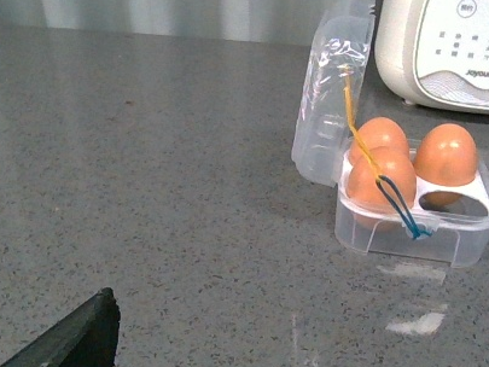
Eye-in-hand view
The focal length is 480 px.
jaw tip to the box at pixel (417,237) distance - 7.9 in.
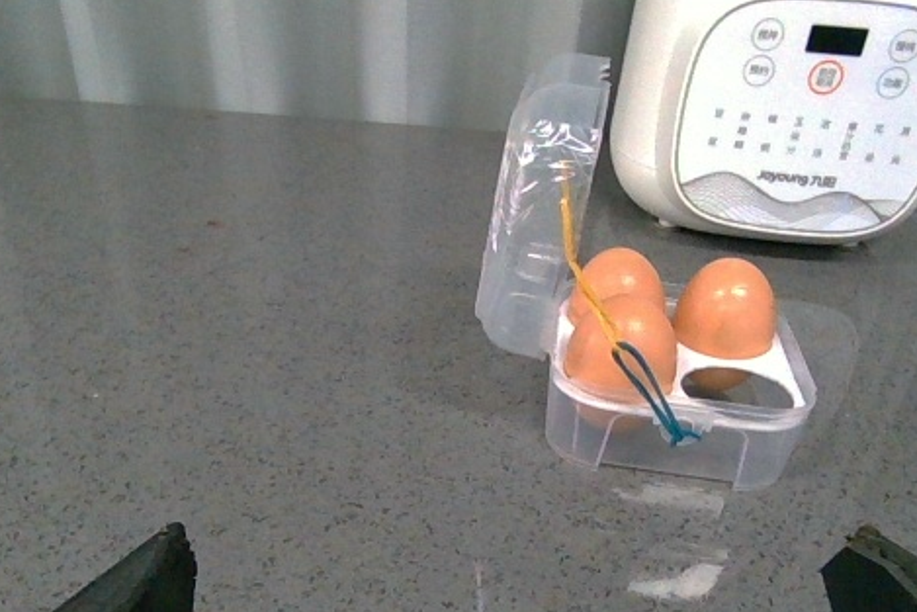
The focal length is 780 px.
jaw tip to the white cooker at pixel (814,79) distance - 17.4 in.
